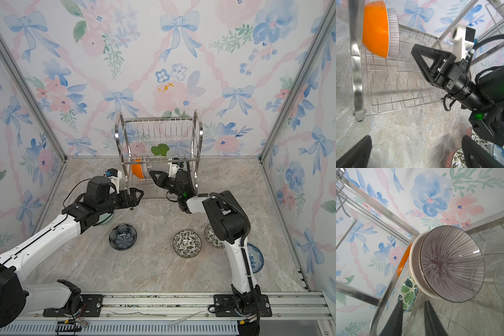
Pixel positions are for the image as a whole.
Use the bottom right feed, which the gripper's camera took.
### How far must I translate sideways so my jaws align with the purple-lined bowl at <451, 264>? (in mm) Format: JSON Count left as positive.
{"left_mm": -79}

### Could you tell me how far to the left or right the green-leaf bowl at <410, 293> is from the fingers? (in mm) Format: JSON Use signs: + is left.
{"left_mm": 10}

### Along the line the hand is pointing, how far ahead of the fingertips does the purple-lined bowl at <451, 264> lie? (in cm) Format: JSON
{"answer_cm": 9.5}

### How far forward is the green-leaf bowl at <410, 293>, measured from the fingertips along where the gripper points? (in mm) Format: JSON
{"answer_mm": 202}

